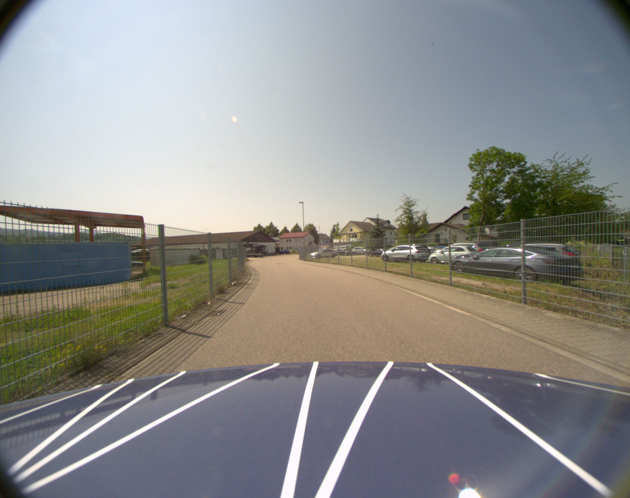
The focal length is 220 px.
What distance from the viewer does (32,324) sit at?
5327 millimetres

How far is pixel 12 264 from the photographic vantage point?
38.2 ft

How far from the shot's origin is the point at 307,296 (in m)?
7.74

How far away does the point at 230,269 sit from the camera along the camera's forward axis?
951 centimetres

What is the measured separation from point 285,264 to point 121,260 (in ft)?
43.6

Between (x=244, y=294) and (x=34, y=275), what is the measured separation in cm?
1324

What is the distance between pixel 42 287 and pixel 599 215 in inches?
2202

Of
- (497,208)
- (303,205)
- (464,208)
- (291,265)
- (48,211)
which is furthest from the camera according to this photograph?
(464,208)

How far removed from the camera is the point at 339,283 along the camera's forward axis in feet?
33.9

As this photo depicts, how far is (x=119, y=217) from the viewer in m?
15.9

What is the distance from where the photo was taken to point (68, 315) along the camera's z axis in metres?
6.00

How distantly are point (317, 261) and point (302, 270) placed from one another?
8123 millimetres

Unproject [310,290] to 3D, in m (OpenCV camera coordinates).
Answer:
(-0.24, 1.57, 8.82)

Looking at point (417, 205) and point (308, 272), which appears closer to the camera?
point (308, 272)

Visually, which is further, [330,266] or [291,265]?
[291,265]

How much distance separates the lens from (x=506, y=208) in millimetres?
38099

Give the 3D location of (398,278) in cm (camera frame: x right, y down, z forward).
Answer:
(410, 133, 1104)

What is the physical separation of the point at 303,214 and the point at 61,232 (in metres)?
26.4

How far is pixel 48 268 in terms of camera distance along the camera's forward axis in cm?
1241

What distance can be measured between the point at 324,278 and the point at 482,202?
36.4 m

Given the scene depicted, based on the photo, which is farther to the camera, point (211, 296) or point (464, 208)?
point (464, 208)

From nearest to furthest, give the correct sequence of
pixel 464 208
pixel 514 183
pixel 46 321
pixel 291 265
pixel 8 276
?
pixel 46 321 < pixel 8 276 < pixel 291 265 < pixel 514 183 < pixel 464 208

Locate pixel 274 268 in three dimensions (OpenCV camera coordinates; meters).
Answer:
(-3.74, 1.49, 19.80)
